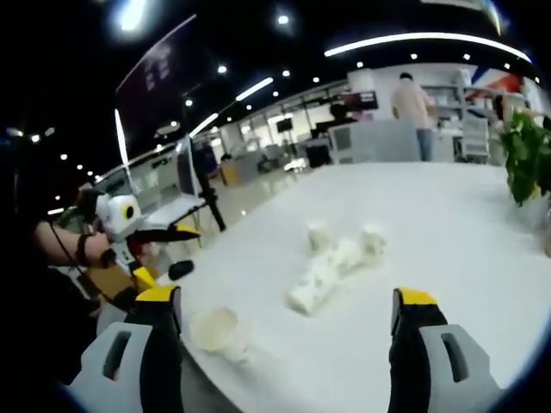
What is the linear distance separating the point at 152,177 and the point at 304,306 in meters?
5.863

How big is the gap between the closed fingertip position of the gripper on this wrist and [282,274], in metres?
0.278

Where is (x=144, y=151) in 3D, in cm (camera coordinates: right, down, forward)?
(-426.6, -177.3, 410.5)

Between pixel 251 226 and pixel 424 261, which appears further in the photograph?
pixel 251 226

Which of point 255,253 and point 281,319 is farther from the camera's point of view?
point 255,253

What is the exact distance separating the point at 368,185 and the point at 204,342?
2.502 ft

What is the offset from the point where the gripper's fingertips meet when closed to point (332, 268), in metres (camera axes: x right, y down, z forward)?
(0.070, 0.047, 0.167)

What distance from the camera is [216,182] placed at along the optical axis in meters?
5.197

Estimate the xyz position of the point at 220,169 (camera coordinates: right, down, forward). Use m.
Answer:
(-1.848, -1.139, 4.952)

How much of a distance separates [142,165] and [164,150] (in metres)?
0.843

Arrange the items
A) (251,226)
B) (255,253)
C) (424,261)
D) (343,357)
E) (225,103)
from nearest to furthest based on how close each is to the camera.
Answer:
(343,357) < (424,261) < (255,253) < (251,226) < (225,103)

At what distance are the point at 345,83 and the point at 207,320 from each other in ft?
18.998

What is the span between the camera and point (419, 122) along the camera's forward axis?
1622mm

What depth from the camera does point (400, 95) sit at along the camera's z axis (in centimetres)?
162.1

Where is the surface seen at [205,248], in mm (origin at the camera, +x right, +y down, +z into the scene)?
(-286, 139, 602)

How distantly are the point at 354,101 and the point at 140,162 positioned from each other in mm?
5695

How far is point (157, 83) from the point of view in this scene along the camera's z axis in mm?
434

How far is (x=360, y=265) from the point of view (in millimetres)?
334

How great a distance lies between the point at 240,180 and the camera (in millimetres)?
5030

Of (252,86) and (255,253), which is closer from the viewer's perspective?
(255,253)

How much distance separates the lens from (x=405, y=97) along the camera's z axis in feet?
5.183

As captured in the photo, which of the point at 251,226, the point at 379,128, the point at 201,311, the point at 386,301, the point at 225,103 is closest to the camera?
the point at 386,301

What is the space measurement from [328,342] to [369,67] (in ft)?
18.014

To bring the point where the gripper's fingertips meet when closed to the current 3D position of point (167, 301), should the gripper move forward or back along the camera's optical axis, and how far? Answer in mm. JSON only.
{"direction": "back", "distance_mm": 55}

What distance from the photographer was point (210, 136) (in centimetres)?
482.0

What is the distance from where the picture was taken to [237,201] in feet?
12.595

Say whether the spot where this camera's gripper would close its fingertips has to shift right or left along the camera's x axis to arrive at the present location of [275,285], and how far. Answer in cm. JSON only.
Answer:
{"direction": "left", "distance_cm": 3.1}
